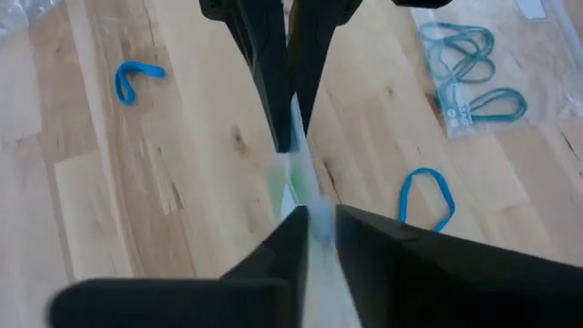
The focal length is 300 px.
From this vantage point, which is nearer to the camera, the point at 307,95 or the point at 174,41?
the point at 307,95

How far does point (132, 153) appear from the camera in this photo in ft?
0.90

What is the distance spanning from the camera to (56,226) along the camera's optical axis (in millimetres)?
261

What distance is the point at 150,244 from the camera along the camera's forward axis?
25.6cm

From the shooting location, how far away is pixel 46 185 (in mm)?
269

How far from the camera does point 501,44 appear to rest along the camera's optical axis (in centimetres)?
28.9

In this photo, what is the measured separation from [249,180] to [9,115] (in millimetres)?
244

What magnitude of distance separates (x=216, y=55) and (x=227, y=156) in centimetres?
10.5

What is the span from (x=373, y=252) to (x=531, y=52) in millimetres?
334

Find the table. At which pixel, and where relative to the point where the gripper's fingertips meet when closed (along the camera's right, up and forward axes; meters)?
(425,196), offset (0.107, -0.009, 0.151)

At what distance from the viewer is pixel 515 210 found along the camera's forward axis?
0.26m

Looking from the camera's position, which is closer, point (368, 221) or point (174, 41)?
point (368, 221)

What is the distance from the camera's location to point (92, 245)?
0.26m

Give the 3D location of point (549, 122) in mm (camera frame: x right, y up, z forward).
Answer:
(239, 40, 272)

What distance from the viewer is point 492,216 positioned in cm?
25.6

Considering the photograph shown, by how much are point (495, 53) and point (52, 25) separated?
0.45m

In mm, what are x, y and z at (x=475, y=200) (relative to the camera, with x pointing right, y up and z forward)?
(161, -31, 259)
